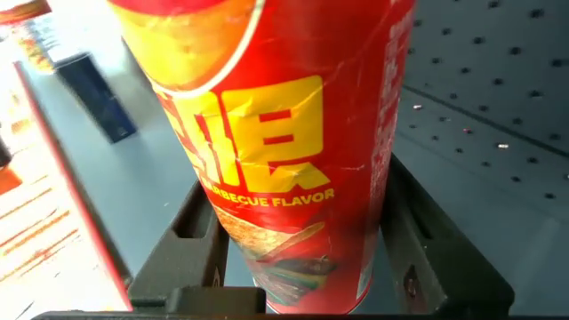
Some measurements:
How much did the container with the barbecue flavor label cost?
The photo can't tell us how much it cost.
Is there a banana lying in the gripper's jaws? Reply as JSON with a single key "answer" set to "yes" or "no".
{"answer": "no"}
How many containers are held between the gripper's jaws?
There is one container held between the jaws.
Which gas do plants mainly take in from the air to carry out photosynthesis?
Plants mainly take in carbon dioxide for photosynthesis.
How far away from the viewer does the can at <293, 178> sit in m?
Somewhere near 0.07 m.
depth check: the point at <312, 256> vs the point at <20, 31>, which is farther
The point at <20, 31>, by depth.
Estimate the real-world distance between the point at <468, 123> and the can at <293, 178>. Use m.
Roughly 0.25 m.
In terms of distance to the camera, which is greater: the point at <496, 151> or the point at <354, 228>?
Farther: the point at <496, 151>
